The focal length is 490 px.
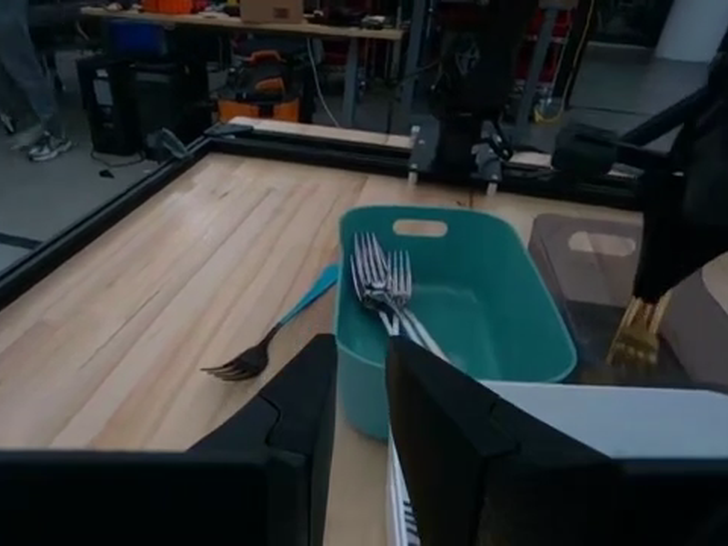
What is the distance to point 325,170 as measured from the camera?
2.328 feet

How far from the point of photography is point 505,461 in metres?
0.058

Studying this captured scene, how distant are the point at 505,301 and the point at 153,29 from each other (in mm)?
3195

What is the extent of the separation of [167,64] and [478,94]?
269.2cm

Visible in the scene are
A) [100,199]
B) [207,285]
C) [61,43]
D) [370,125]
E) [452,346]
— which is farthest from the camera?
[61,43]

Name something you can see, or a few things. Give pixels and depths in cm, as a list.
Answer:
- blue-handled fork (267, 334): 40.1 cm

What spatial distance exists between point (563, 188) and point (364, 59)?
8.526 feet

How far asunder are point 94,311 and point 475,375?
0.321 meters

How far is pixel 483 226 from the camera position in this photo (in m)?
0.454

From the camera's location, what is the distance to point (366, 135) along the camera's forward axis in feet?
2.724

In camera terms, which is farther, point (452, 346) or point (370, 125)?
point (370, 125)

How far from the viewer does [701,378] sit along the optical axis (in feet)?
1.293

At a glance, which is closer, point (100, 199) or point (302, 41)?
point (100, 199)

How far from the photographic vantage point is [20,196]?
235.2 cm

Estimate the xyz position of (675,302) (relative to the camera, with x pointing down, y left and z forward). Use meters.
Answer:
(0.025, -0.263, 0.435)

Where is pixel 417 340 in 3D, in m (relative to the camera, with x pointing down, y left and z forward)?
(0.053, -0.041, 0.390)

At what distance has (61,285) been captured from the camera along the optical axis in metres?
0.432

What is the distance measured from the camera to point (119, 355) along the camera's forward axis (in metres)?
0.366
